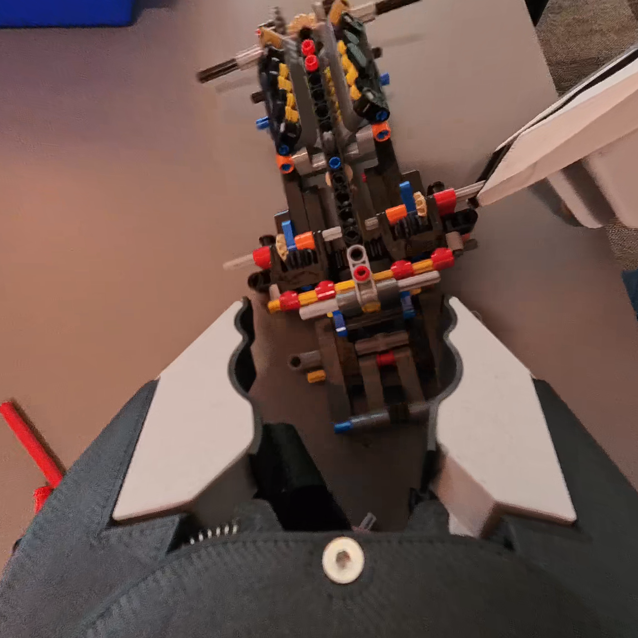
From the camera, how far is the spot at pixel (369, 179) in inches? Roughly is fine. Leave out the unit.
6
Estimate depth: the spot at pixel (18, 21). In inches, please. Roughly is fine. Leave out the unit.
9
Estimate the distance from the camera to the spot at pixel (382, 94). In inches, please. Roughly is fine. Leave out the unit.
6
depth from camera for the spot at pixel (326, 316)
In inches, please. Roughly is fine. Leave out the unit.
6
